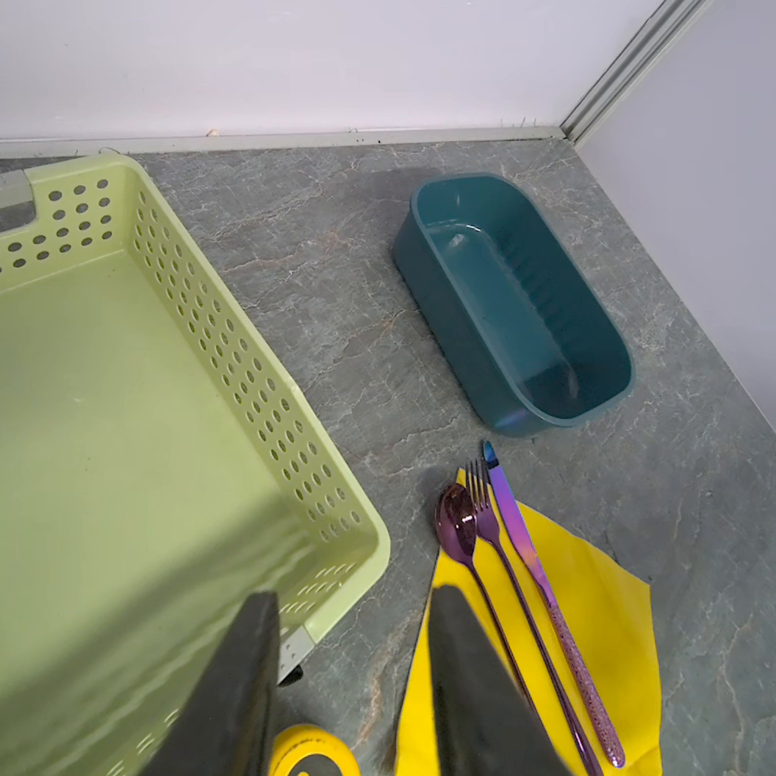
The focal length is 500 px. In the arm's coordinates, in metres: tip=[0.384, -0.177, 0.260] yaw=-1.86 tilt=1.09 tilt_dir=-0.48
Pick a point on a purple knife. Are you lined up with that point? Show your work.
Purple knife: pixel (505, 499)
Going straight down, the gripper lands at: (191, 673)
Gap right in the picture ≈ 0.234 m
Gap up in the picture ≈ 0.115 m
Picture right, in the arm's axes = (cos(yaw), sin(yaw)) = (cos(-1.86), sin(-1.86)) = (-0.285, -0.958)
Picture up, in the arm's axes = (-sin(yaw), cos(yaw)) = (0.958, -0.285)
Move = gap right · picture right + gap up · picture up = 0.234 · (-0.285, -0.958) + 0.115 · (0.958, -0.285) = (0.043, -0.257) m
New position = tip + move = (0.384, -0.177) + (0.043, -0.257) = (0.427, -0.434) m
Distance to move = √(0.043² + (-0.257)²) = 0.261 m
Lined up (within 0.02 m)? 0.261 ≥ 0.02, so no
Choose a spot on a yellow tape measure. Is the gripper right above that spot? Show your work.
Yellow tape measure: pixel (314, 759)
Going straight down, the gripper lands at: (191, 673)
Gap right in the picture ≈ 0.067 m
Gap up in the picture ≈ -0.037 m
Picture right, in the arm's axes = (cos(yaw), sin(yaw)) = (cos(-1.86), sin(-1.86)) = (-0.285, -0.958)
Picture up, in the arm's axes = (-sin(yaw), cos(yaw)) = (0.958, -0.285)
Move = gap right · picture right + gap up · picture up = 0.067 · (-0.285, -0.958) + (-0.037) · (0.958, -0.285) = (-0.055, -0.054) m
New position = tip + move = (0.384, -0.177) + (-0.055, -0.054) = (0.329, -0.231) m
Distance to move = √((-0.055)² + (-0.054)²) = 0.077 m
Lined up (within 0.02 m)? 0.077 ≥ 0.02, so no
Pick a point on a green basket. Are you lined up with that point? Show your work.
Green basket: pixel (40, 456)
Going straight down, the gripper lands at: (191, 673)
Gap right in the picture ≈ -0.107 m
Gap up in the picture ≈ 0.104 m
Picture right, in the arm's axes = (cos(yaw), sin(yaw)) = (cos(-1.86), sin(-1.86)) = (-0.285, -0.958)
Picture up, in the arm's axes = (-sin(yaw), cos(yaw)) = (0.958, -0.285)
Move = gap right · picture right + gap up · picture up = -0.107 · (-0.285, -0.958) + 0.104 · (0.958, -0.285) = (0.130, 0.073) m
New position = tip + move = (0.384, -0.177) + (0.130, 0.073) = (0.514, -0.104) m
Distance to move = √(0.130² + 0.073²) = 0.149 m
Lined up (within 0.02 m)? 0.149 ≥ 0.02, so no
